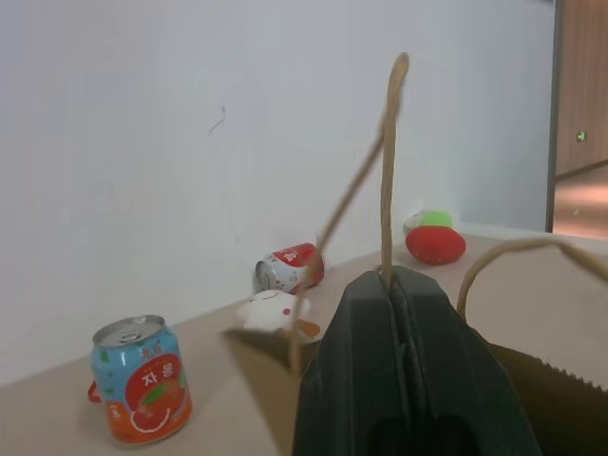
approx. length of the juice can at (x=139, y=379):
10 cm
depth reading for the juice can at (x=139, y=379):
32 cm
